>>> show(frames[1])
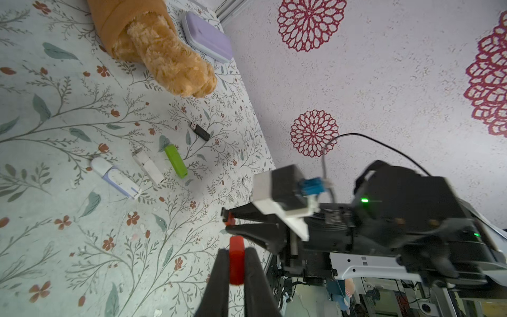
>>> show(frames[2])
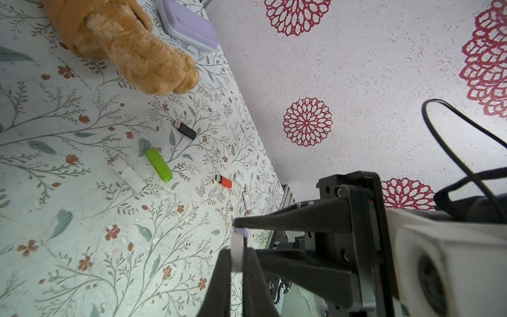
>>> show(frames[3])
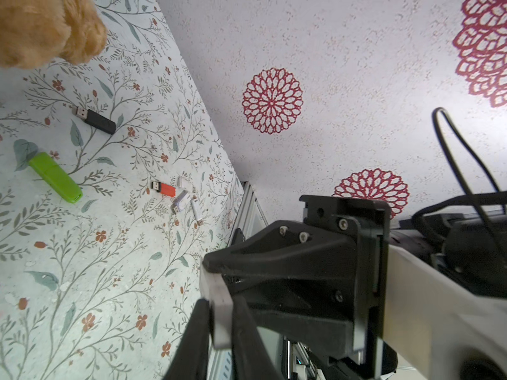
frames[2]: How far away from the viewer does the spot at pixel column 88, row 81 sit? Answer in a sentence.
It's 254 mm away.
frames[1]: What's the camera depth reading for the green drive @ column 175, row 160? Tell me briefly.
Maybe 319 mm.
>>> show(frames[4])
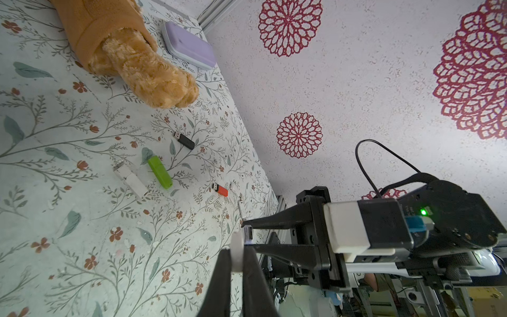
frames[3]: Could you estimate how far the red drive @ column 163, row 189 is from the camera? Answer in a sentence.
The camera is 348 mm from the red drive @ column 163, row 189.
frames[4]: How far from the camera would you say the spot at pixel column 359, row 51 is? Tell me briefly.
574 mm or so.
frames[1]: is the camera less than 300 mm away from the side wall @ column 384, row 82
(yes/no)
no
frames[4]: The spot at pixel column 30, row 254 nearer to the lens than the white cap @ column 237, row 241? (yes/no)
no
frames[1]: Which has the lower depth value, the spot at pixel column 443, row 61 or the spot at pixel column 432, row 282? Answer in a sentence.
It looks like the spot at pixel column 432, row 282 is nearer.
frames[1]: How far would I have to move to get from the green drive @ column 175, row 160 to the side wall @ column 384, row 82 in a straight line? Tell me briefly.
Best guess: 670 mm.
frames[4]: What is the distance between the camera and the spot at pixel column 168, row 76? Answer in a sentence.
I'd say 243 mm.
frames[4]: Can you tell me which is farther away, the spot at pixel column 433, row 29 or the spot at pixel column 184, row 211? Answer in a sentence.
The spot at pixel column 433, row 29 is deeper.
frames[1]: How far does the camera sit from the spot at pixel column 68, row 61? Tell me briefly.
About 231 mm from the camera.
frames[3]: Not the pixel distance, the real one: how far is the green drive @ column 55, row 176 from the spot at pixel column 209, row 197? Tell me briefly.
323 mm or so.
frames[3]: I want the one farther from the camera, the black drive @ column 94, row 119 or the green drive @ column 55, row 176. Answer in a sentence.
The more distant is the black drive.
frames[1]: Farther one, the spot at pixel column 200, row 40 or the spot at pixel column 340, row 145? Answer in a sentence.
It's the spot at pixel column 340, row 145.
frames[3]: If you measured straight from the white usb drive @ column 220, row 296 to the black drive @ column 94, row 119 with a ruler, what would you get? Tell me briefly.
~278 mm
